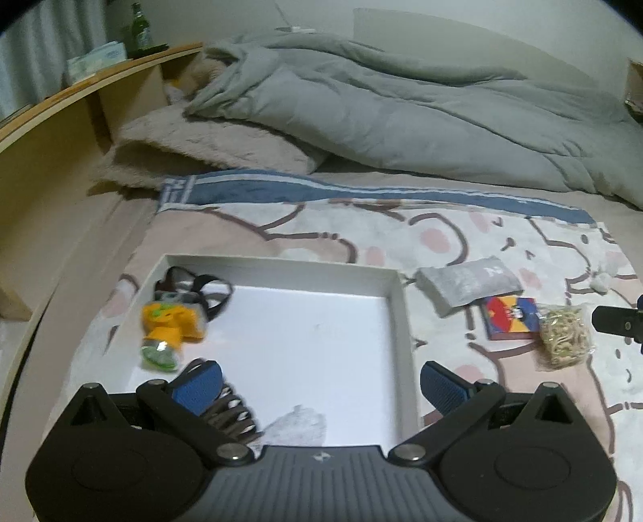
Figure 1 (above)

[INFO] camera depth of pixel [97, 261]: 17.2 inches
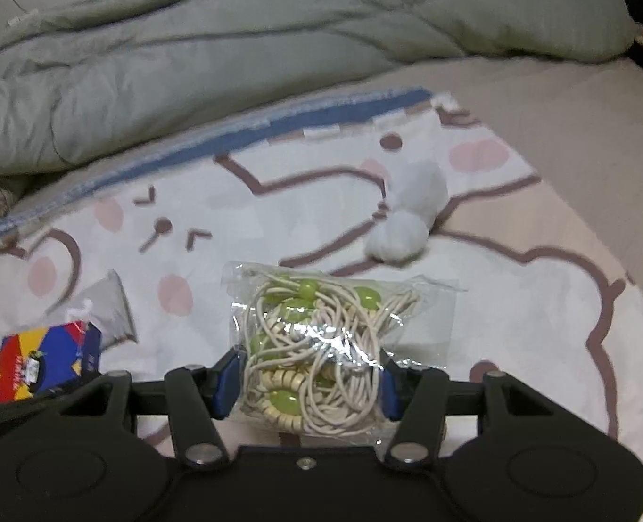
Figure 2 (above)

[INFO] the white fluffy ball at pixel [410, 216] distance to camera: 9.5 inches
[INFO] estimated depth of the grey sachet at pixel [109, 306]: 9.3 inches
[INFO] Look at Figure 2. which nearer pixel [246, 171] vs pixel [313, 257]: pixel [313, 257]
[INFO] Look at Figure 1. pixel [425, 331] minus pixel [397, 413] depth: 3.1 inches
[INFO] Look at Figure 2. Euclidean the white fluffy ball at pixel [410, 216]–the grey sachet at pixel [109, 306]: 9.4 inches
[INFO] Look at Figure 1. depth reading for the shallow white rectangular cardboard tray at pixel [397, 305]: 14.0 inches
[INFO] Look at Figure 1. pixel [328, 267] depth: 14.6 inches
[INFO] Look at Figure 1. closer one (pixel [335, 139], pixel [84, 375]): pixel [84, 375]
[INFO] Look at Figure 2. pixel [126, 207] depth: 12.1 inches
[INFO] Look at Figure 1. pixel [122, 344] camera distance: 11.0 inches
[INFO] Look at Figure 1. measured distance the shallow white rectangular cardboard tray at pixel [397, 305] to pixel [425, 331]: 1.9 inches
